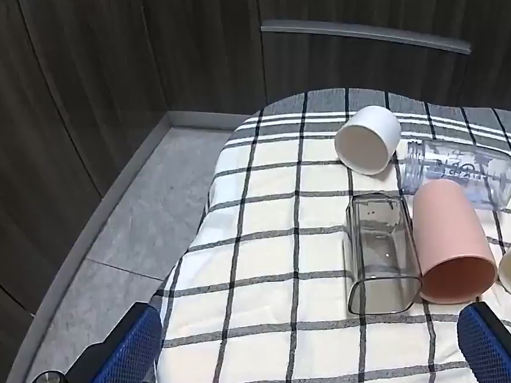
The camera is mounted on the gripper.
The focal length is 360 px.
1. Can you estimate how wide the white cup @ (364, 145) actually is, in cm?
8.3cm
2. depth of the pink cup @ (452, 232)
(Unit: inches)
11.4in
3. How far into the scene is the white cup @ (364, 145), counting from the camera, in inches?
16.0in
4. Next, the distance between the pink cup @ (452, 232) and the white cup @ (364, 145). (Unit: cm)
15.8cm
